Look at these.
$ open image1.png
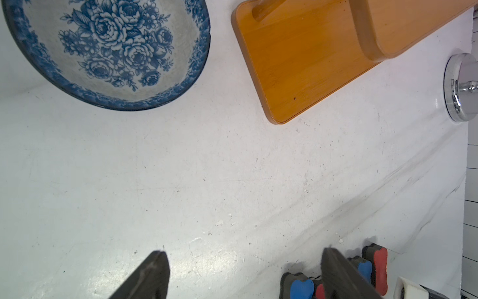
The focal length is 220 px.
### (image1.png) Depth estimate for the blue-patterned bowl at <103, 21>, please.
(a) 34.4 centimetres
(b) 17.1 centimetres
b

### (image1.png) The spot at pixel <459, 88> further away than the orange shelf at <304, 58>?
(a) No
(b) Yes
b

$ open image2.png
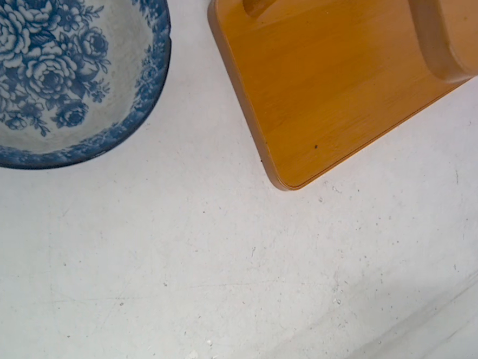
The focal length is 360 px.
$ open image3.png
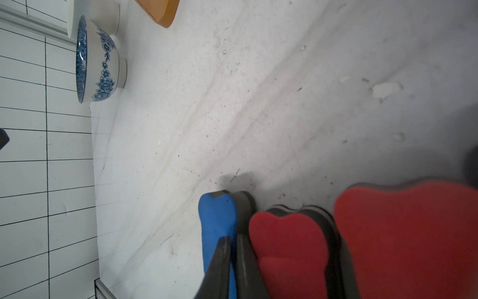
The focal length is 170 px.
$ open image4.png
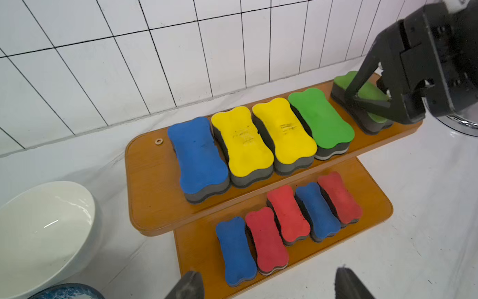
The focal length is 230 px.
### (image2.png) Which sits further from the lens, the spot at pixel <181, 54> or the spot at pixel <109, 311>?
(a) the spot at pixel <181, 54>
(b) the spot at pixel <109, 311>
a

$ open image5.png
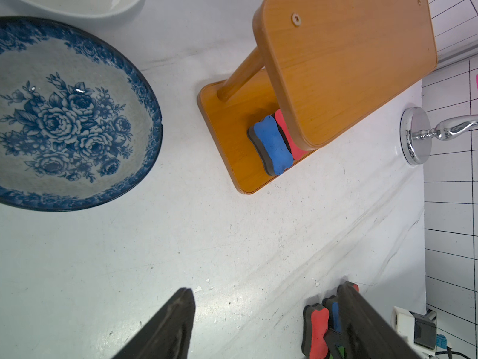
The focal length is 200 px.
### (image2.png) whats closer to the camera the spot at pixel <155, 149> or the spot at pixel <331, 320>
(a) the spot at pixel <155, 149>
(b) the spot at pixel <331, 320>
a

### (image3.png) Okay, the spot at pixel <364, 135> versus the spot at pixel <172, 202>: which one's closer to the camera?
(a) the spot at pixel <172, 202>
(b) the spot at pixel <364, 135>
b

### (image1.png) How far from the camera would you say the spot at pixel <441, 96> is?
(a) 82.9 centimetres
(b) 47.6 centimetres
b

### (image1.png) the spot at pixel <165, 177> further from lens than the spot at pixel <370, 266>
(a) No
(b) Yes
a

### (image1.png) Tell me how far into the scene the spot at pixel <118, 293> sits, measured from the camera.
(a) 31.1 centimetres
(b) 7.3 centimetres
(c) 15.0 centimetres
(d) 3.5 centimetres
b

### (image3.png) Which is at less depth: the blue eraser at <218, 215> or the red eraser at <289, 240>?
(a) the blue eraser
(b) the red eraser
b

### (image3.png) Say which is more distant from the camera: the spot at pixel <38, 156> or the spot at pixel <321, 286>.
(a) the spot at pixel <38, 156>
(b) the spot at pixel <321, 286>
a

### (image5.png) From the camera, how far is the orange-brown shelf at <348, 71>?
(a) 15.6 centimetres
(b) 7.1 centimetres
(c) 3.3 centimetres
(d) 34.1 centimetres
a

